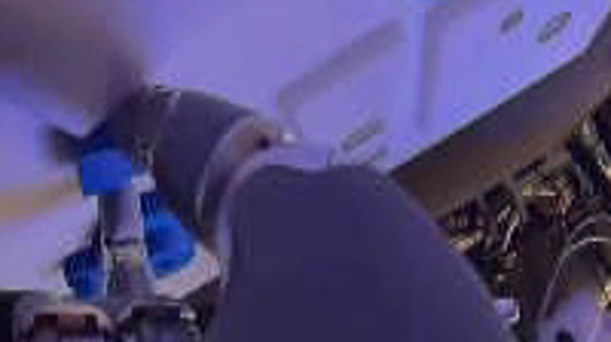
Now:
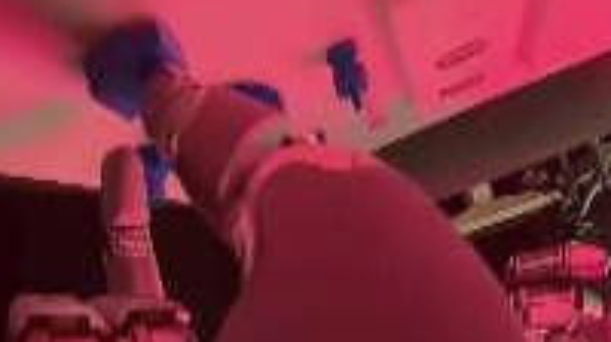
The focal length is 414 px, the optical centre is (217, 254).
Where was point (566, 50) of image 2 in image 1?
[460, 112]
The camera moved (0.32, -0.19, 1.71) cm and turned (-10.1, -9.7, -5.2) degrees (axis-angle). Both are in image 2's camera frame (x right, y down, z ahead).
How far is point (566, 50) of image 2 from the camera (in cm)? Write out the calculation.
Match in image 1: (460, 112)
Lens distortion: too large to triangulate
Depth ≈ 17.9 cm
